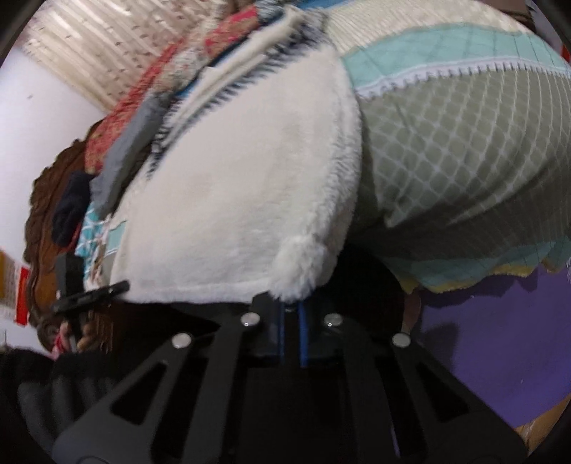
### For this image, determine the depth of the spot at pixel [146, 86]. Use cm.
98.0

### Tell me how far into the scene the spot at pixel [381, 106] sits, measured from the camera. Use cm.
12.5

### Under 20 cm from the camera, the spot at pixel [202, 346]? Reply YES or NO.
YES

### I want to know how far the spot at pixel [216, 85] is from the camera. Use cm.
31.5

